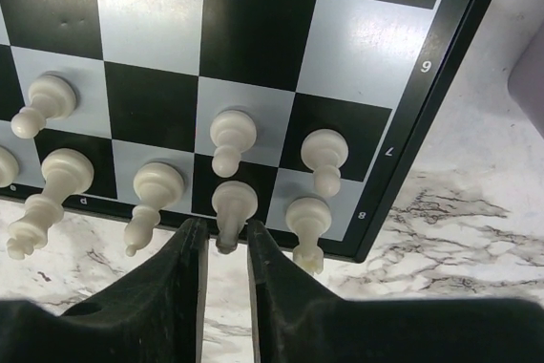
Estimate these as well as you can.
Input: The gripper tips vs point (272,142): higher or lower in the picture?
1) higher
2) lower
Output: 2)
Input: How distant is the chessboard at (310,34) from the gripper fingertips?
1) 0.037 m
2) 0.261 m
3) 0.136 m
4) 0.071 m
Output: 4)
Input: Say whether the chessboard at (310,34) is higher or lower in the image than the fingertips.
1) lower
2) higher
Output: 2)
